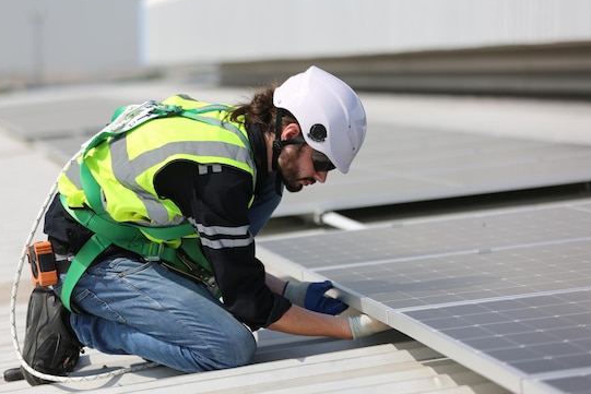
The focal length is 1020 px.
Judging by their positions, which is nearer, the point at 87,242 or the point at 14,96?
the point at 87,242

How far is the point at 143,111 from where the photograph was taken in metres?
4.65

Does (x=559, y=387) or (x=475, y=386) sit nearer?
(x=559, y=387)

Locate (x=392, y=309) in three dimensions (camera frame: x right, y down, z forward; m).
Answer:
(0.42, 0.48, 4.36)

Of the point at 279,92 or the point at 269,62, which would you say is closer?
the point at 279,92

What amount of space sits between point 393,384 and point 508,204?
4.22 m

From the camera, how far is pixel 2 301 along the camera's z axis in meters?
6.55

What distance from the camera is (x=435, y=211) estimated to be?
8089 millimetres

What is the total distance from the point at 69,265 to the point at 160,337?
0.57 meters

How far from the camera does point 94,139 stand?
462 centimetres

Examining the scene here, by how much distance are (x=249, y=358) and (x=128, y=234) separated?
2.66ft

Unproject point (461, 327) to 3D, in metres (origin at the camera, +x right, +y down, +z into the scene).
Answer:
(0.66, 0.52, 4.02)

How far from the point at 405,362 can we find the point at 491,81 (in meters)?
16.8

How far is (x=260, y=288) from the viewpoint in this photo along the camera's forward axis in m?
4.39

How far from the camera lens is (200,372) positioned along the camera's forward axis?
15.1 ft

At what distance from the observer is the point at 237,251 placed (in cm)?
426

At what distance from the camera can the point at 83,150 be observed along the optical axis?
469cm

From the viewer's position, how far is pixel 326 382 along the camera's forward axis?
165 inches

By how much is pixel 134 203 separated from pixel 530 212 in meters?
3.29

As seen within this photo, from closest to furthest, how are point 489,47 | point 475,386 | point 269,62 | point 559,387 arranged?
point 559,387 → point 475,386 → point 489,47 → point 269,62

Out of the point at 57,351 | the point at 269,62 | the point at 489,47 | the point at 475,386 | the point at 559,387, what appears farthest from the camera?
the point at 269,62

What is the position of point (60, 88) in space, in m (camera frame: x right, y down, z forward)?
(-10.00, -4.60, 43.41)

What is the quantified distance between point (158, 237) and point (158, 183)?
14.9 inches
